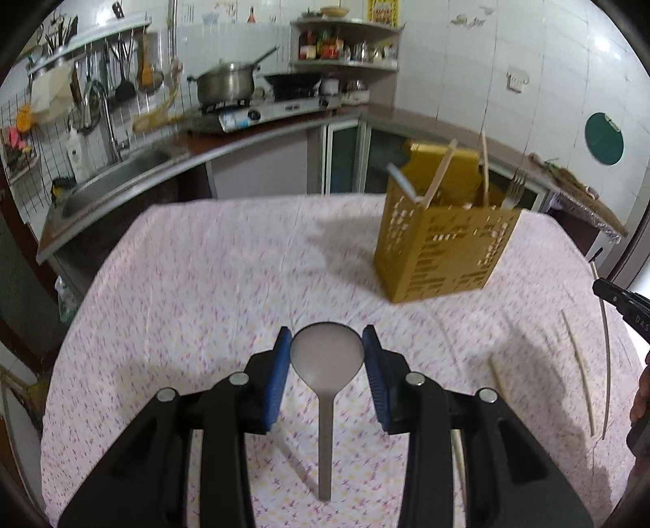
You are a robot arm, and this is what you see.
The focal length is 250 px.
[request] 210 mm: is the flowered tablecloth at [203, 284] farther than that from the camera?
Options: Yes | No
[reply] Yes
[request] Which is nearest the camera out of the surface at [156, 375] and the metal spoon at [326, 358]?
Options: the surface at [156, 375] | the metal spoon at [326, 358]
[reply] the metal spoon at [326, 358]
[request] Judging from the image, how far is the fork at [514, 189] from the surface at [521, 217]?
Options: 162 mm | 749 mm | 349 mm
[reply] 349 mm
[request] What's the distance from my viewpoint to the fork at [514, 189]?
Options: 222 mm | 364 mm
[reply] 222 mm
